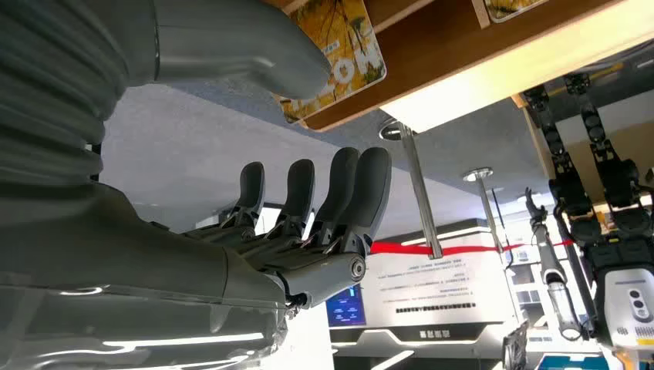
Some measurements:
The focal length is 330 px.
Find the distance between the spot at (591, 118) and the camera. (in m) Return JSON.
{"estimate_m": 1.635}
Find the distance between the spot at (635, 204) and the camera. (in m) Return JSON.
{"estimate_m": 1.526}
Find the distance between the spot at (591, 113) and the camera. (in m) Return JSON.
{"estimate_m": 1.639}
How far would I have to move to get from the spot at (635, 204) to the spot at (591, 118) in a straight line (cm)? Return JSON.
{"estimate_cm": 45.3}
